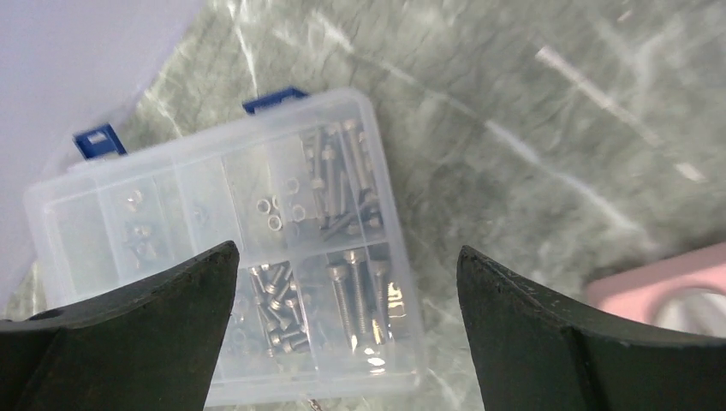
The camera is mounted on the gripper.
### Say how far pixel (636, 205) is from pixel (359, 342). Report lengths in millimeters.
156 millimeters

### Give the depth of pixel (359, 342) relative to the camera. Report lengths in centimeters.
21.1 centimeters

